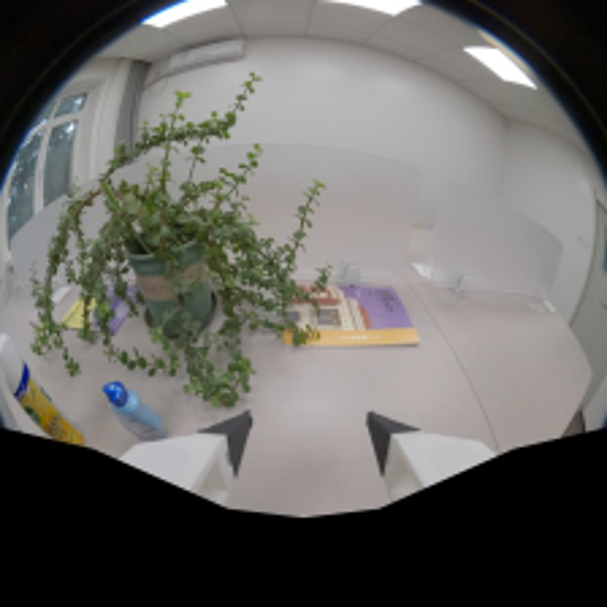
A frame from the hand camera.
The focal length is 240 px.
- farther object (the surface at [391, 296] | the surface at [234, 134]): the surface at [234, 134]
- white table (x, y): [448, 367]
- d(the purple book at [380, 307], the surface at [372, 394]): 20.9 cm
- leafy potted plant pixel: [169, 264]
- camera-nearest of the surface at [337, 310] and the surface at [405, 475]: the surface at [405, 475]
